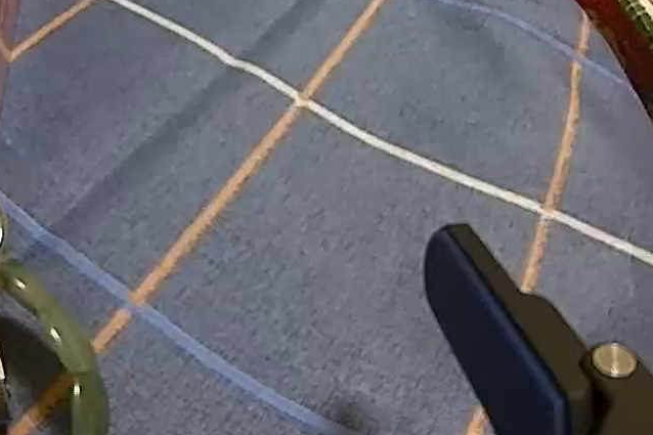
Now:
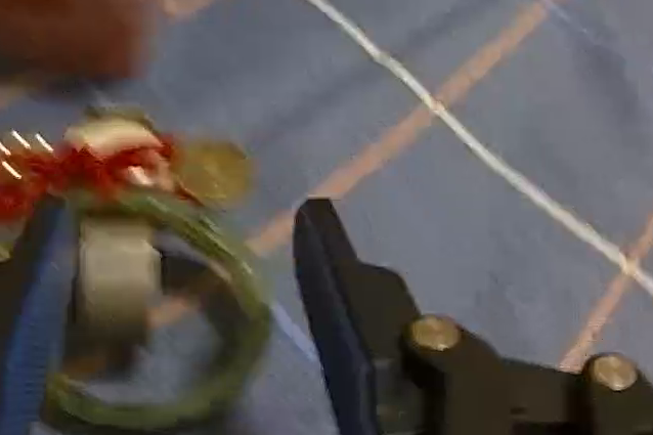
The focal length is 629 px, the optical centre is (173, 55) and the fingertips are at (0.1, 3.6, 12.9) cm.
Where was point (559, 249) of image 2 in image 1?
[469, 212]
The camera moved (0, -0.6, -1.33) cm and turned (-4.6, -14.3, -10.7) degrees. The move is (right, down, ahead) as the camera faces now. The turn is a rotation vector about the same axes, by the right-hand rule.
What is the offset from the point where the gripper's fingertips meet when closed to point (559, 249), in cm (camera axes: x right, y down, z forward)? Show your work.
In image 1: (469, 212)
Lens distortion: too large to triangulate
Depth ≈ 16.3 cm
Right of the camera ≈ 12.1 cm
Down from the camera ≈ 6.1 cm
From the fingertips = (right, down, depth) − fingertips = (12.1, 6.1, 16.3) − (0.1, 3.6, 12.9) = (12.0, 2.5, 3.4) cm
Between the fingers? no
